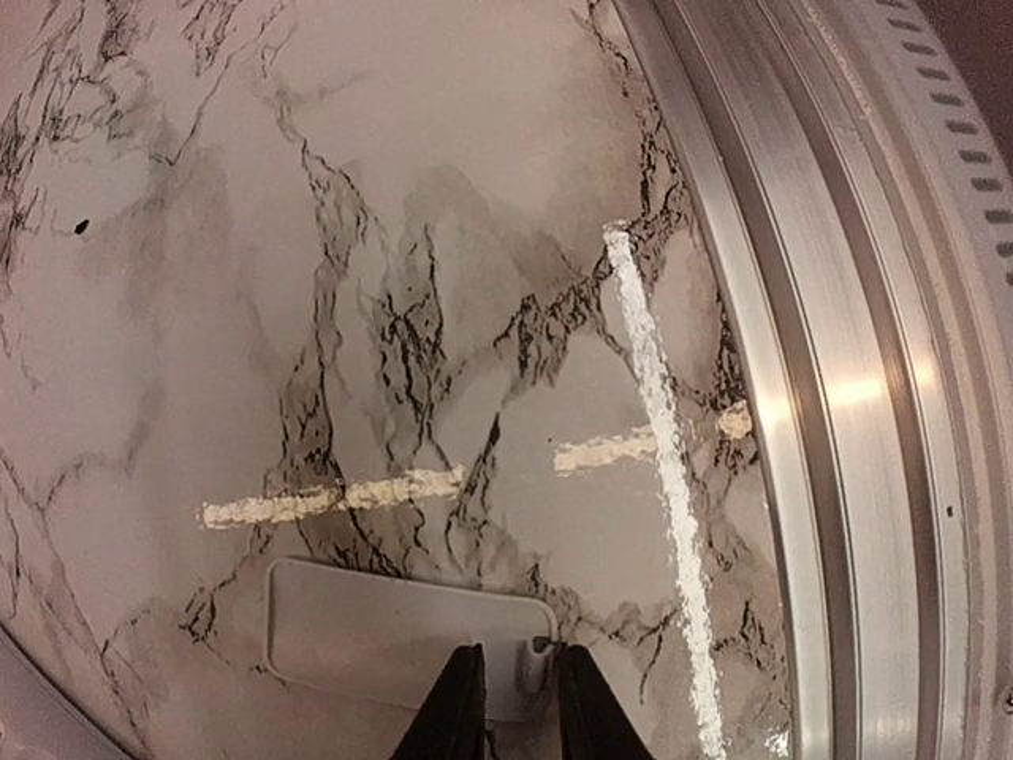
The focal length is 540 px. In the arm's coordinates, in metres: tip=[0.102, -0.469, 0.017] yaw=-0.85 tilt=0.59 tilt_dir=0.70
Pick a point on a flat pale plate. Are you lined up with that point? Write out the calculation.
Flat pale plate: pixel (380, 626)
Where the gripper would land: (521, 660)
Gap right in the picture ≈ -0.028 m
Gap up in the picture ≈ 0.007 m
Picture right, in the arm's axes = (cos(yaw), sin(yaw)) = (cos(-0.85), sin(-0.85)) = (0.660, -0.751)
Picture up, in the arm's axes = (-sin(yaw), cos(yaw)) = (0.751, 0.660)
Move = gap right × picture right + gap up × picture up = -0.028 × (0.660, -0.751) + 0.007 × (0.751, 0.660) = (-0.013, 0.026) m
Goal = tip + move = (0.102, -0.469) + (-0.013, 0.026) = (0.089, -0.443) m
Length of the move = √((-0.013)² + 0.026²) = 0.029 m
Lined up (within 0.02 m)? 0.029 ≥ 0.02, so no
